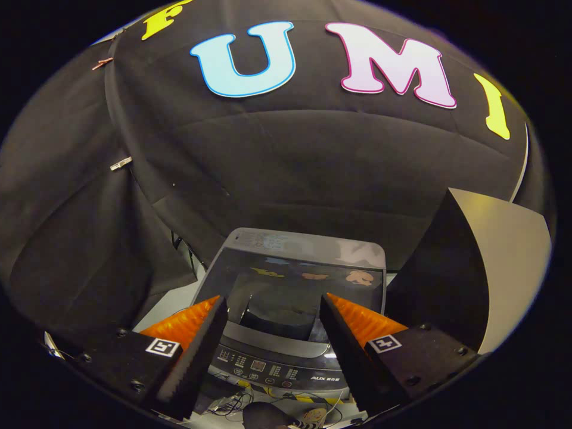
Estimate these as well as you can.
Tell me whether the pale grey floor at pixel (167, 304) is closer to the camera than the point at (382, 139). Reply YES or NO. NO
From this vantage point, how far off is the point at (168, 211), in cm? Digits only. 85.0
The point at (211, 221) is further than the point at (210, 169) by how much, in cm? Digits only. 20.8
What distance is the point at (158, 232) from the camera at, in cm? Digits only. 90.3
